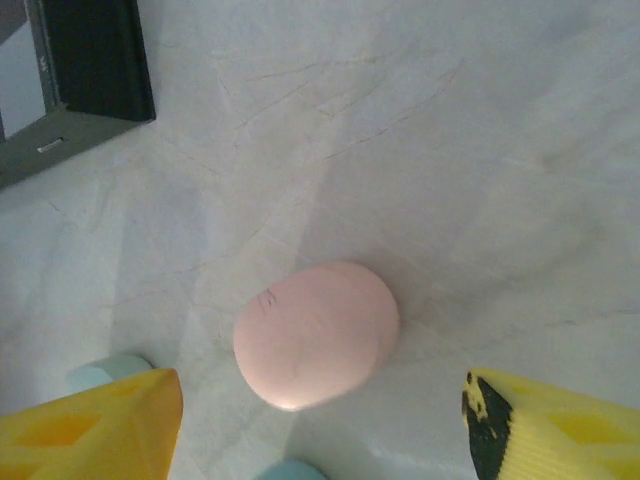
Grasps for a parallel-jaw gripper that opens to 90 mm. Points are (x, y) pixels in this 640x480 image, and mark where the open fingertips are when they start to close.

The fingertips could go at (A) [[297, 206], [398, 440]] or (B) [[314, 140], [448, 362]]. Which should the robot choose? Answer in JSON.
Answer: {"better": "A", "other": "slips"}

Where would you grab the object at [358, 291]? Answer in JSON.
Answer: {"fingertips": [[289, 248], [365, 410]]}

